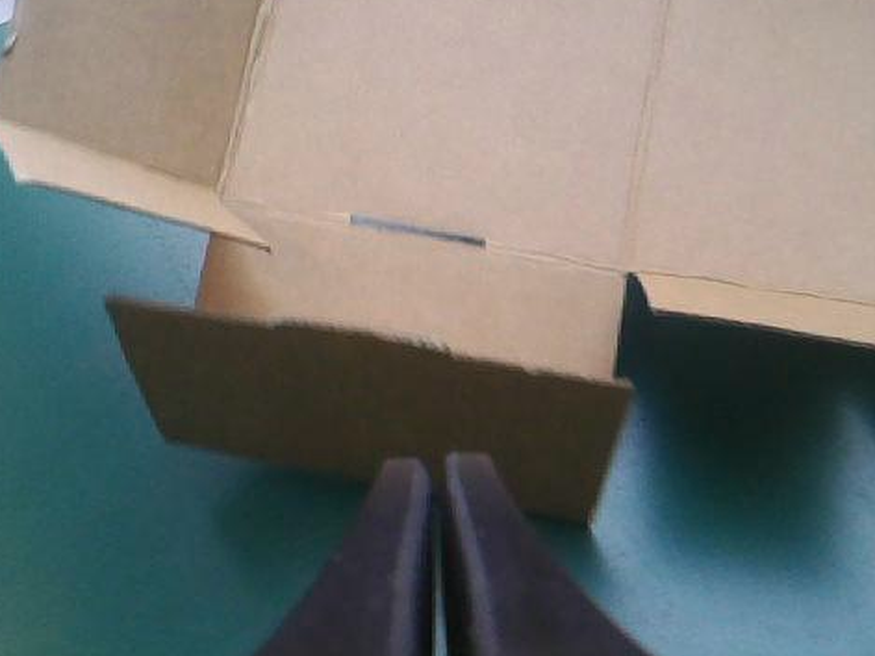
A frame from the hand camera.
(1) the move, not forward, that aims the claw at the brown cardboard box at pixel x=445, y=108 in cm? Reply in plain English.
Solution: Roughly 1.0 cm to the right and 0.3 cm up.
(2) Suppose you drive the end effector forward by 20 cm. Would you still come up short of the brown cardboard box at pixel x=445, y=108?
Solution: Yes.
